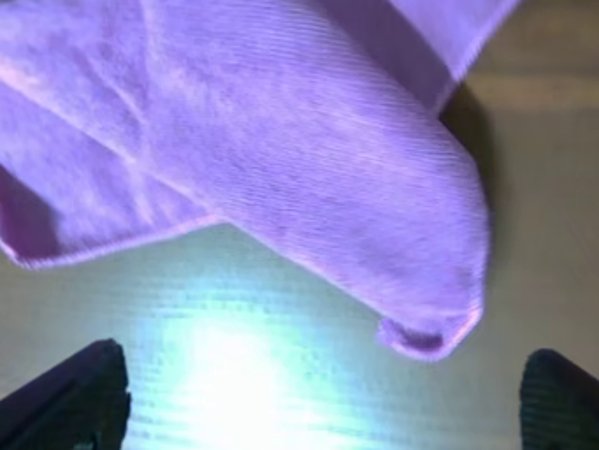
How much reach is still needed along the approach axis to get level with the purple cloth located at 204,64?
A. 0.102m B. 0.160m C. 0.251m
B
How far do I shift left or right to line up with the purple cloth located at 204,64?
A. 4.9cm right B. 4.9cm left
B
